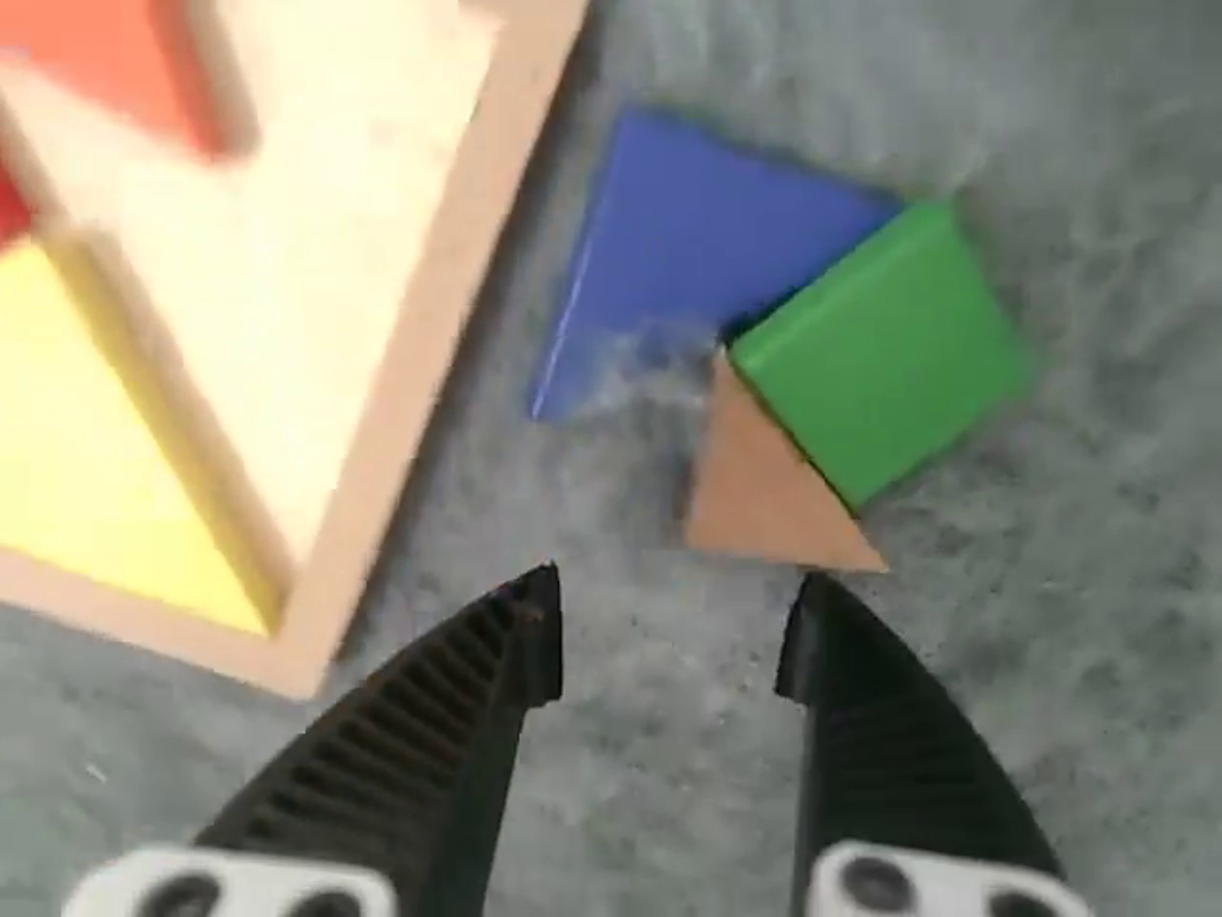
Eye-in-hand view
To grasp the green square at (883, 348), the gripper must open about 3.6cm.
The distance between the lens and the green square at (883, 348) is 12.8cm.
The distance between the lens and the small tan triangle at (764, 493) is 13.8cm.
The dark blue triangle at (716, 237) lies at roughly 12.6cm from the camera.
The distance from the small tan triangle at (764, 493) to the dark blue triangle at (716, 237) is 4.1cm.
